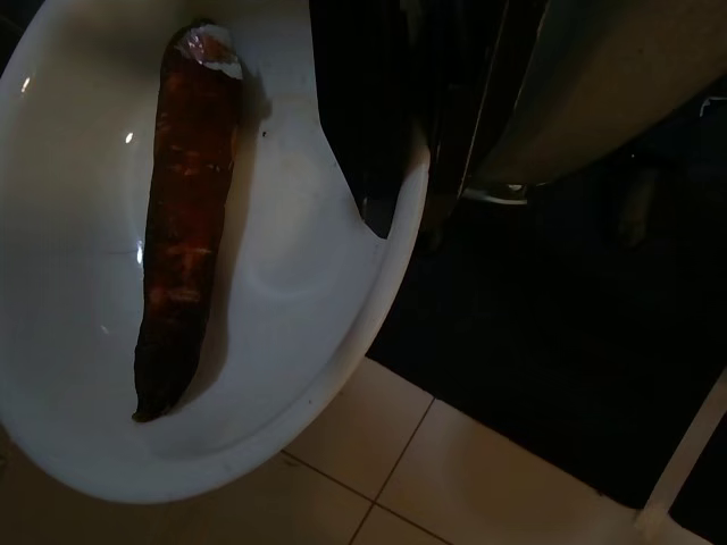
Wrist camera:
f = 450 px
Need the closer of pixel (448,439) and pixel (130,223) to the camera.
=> Pixel (130,223)
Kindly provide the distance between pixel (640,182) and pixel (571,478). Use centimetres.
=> ~43.7 cm
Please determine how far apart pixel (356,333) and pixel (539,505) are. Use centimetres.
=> ~72.0 cm
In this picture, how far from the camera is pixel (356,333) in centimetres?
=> ~7.4 cm
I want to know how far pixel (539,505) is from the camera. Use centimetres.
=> ~66.6 cm
